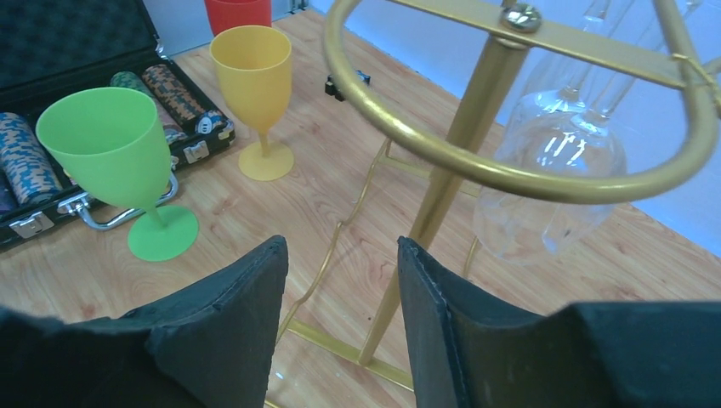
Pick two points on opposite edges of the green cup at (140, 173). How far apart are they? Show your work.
True size ≈ 18.1 cm
Edge pixels: (73, 93), (194, 237)
Size in the image = √((194 − 73)² + (237 − 93)²) = 188 px
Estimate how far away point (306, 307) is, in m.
0.377
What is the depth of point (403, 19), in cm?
64.4
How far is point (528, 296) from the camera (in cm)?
41.0
